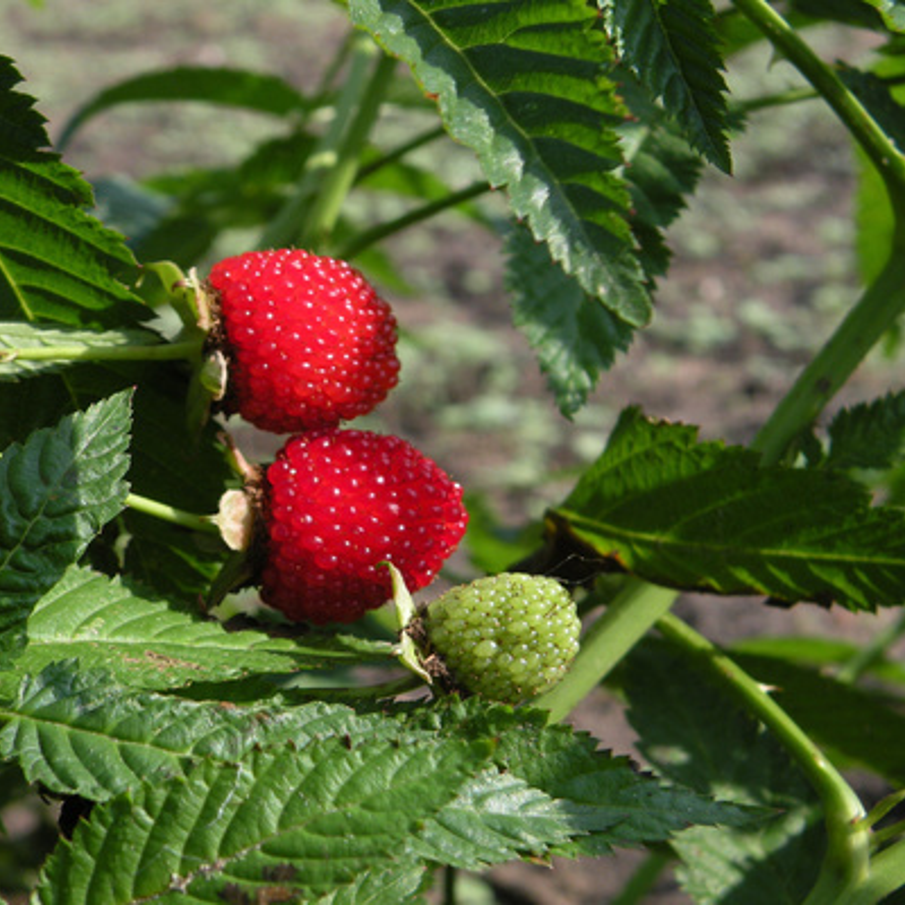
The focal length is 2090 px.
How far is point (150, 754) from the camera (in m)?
0.194
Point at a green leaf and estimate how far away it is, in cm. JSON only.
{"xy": [166, 641], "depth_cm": 21.6}
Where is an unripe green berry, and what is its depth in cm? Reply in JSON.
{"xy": [505, 634], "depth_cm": 22.1}
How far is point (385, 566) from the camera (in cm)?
22.9
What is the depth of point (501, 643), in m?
0.222
